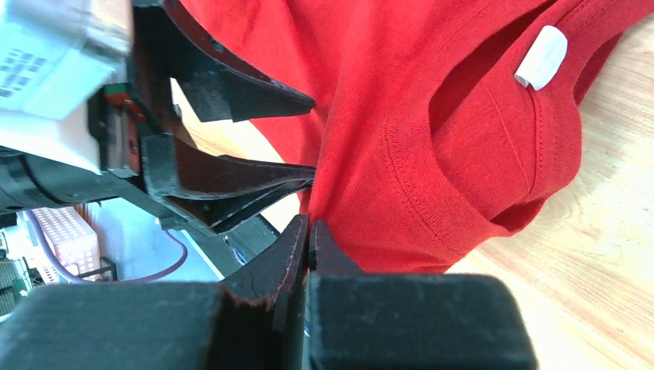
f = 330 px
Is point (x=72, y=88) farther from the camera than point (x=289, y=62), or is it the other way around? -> Point (x=289, y=62).
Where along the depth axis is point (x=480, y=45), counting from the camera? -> Roughly 6.7 inches.
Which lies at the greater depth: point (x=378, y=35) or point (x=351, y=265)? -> Point (x=378, y=35).
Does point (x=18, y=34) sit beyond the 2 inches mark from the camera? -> Yes.
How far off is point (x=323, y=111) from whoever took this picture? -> Roughly 10.3 inches.
